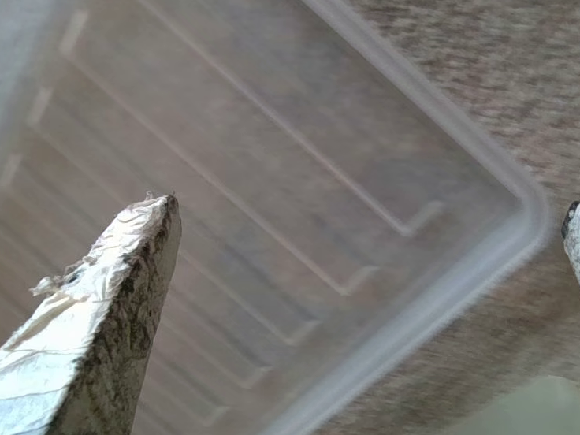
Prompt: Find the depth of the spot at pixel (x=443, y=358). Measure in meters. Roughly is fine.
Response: I'd estimate 0.18 meters.

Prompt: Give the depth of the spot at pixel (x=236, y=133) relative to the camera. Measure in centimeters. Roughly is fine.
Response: Close to 18 centimeters.

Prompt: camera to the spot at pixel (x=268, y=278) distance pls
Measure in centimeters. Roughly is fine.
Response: The spot at pixel (x=268, y=278) sits about 19 centimeters away.

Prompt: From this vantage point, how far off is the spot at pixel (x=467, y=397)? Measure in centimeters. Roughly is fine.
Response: 18 centimeters or so.

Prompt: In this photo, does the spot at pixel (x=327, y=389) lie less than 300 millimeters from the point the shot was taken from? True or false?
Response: true

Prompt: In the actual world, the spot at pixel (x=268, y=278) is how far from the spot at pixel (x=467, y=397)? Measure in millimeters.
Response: Approximately 87 millimeters.

